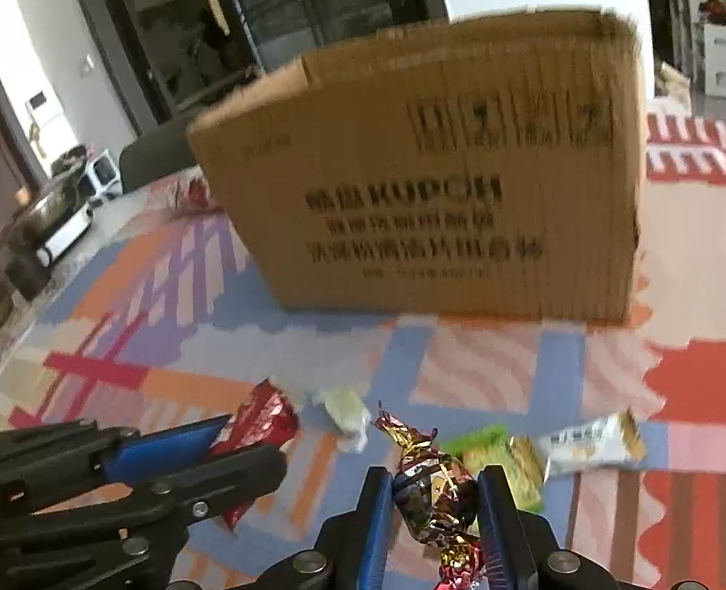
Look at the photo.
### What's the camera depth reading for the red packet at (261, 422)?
about 0.138 m

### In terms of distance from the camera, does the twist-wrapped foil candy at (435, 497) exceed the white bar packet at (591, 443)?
no

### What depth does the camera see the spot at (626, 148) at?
about 0.140 m

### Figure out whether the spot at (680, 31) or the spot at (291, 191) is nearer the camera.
the spot at (291, 191)

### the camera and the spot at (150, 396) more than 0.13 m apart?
yes

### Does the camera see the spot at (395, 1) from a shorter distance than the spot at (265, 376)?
no

